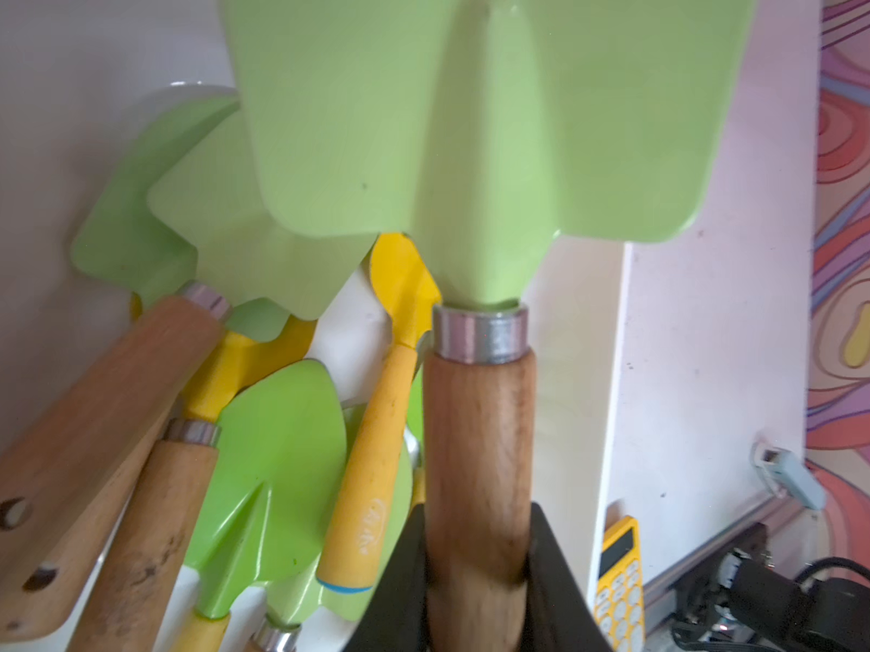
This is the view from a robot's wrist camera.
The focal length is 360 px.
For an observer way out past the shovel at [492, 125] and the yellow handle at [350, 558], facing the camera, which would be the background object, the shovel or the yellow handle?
the shovel
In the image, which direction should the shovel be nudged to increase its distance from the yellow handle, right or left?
right
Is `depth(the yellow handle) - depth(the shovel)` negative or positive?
positive
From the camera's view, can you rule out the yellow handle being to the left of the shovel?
no
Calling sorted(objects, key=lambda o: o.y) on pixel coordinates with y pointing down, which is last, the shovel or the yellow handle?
the yellow handle
